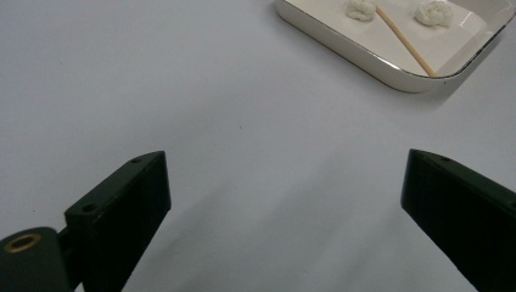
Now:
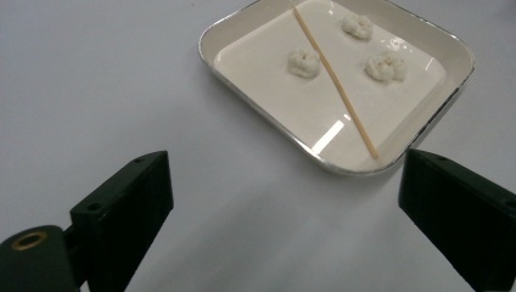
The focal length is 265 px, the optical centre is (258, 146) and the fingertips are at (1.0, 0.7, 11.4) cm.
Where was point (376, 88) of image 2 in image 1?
[426, 31]
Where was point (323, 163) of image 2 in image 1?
[396, 70]
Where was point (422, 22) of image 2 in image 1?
out of view
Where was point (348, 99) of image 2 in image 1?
[404, 37]
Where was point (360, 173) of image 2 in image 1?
[427, 77]
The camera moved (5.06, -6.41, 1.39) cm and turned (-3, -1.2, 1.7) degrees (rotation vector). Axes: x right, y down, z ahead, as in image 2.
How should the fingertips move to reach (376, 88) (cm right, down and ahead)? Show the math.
Same point in image 1: (426, 31)
Lens distortion: small
With the camera's turn undone = (426, 31) rotated by (3, 1.2, -1.7) degrees = (434, 7)
Parallax in y = 7 - 88 = -81 px
Pixels from centre = 7 - 146 = -139 px
Depth = (focal length * move down - pixels from centre * move ahead) / parallax = (265 * (-6.41) - (-139) * 1.39) / (-81) = (-1698.65 - (-193.21)) / (-81) = -1505.44 / (-81) = 18.6 cm
Right of the camera = (x - centre x) * depth / focal length = (376 - 258) * 18.6 / 265 = 8.3 cm
Down from the camera = (y - centre y) * depth / focal length = (88 - 146) * 18.6 / 265 = -4.1 cm
From the fingertips = (right, down, depth) - fingertips = (8.3, -4.1, 18.6) - (1.0, 0.7, 11.4) = (7.3, -4.8, 7.2) cm
If I closed now, would that point be between the fingertips? no
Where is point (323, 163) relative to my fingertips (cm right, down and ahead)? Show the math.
Same point in image 1: (396, 70)
Lens distortion: small
With the camera's turn undone = (396, 70) rotated by (3, 1.2, -1.7) degrees = (403, 49)
Parallax in y = 49 - 163 = -114 px
Pixels from centre = 49 - 146 = -97 px
Depth = (focal length * move down - pixels from centre * move ahead) / parallax = (265 * (-6.41) - (-97) * 1.39) / (-114) = (-1698.65 - (-134.83)) / (-114) = -1563.82 / (-114) = 13.7 cm
Right of the camera = (x - centre x) * depth / focal length = (323 - 258) * 13.7 / 265 = 3.4 cm
Down from the camera = (y - centre y) * depth / focal length = (163 - 146) * 13.7 / 265 = 0.9 cm
From the fingertips = (right, down, depth) - fingertips = (3.4, 0.9, 13.7) - (1.0, 0.7, 11.4) = (2.4, 0.2, 2.3) cm
If I closed now, would that point be between the fingertips? no
